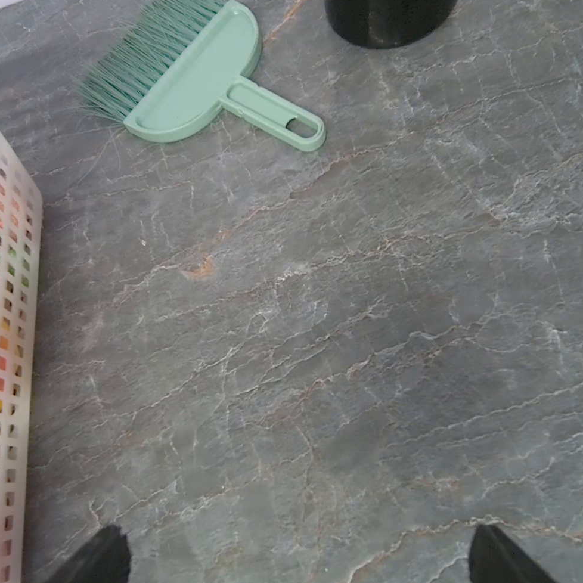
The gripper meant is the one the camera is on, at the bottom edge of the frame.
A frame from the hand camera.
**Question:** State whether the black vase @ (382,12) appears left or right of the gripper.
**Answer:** right

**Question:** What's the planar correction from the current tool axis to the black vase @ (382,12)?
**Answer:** right by 0.051 metres; up by 0.138 metres

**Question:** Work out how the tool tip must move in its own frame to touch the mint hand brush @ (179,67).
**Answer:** left by 0.086 metres; up by 0.113 metres; forward by 0.272 metres

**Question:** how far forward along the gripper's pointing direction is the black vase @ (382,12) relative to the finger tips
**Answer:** ~0.240 metres

